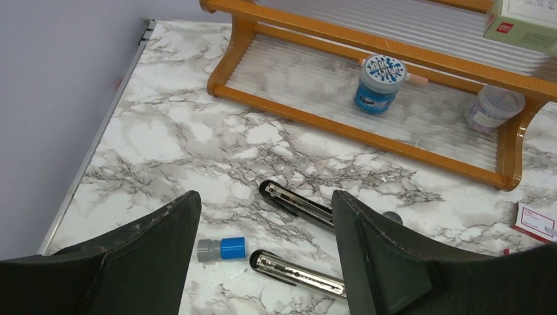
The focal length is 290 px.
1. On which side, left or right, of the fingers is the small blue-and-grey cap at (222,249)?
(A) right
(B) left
B
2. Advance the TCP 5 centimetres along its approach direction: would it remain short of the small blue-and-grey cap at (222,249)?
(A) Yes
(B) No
A
